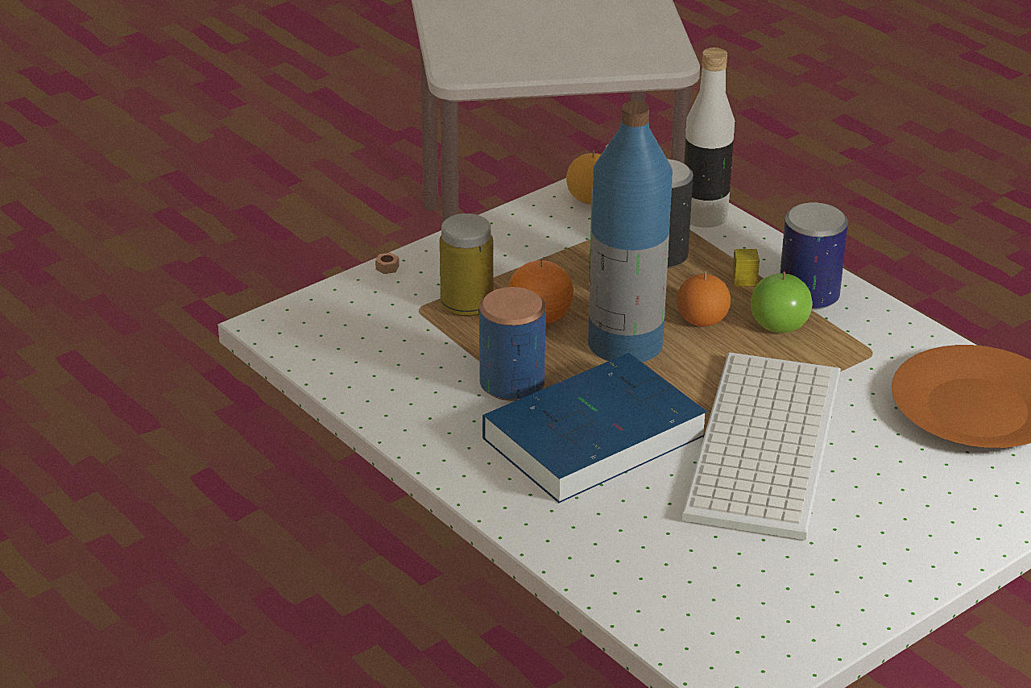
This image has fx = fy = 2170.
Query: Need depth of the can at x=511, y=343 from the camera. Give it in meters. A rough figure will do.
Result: 2.4
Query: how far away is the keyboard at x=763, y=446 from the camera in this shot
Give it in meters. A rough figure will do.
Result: 2.3
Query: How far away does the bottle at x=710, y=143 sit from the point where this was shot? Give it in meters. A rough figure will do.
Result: 2.7
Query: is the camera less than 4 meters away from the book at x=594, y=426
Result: Yes
